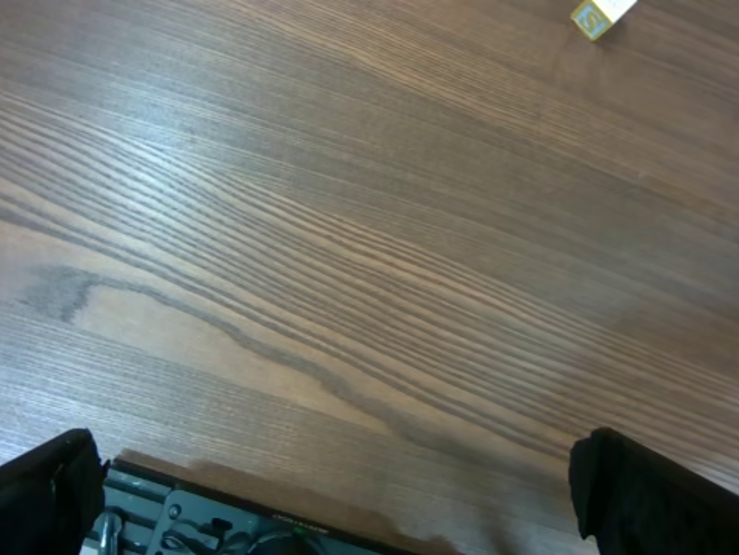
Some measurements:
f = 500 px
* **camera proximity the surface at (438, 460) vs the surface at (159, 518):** the surface at (159, 518)
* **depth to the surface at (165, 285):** 38.5 cm
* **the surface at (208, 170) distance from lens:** 39.1 cm
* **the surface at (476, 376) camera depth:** 41.6 cm
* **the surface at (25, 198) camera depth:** 37.3 cm
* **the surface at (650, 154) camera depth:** 44.1 cm
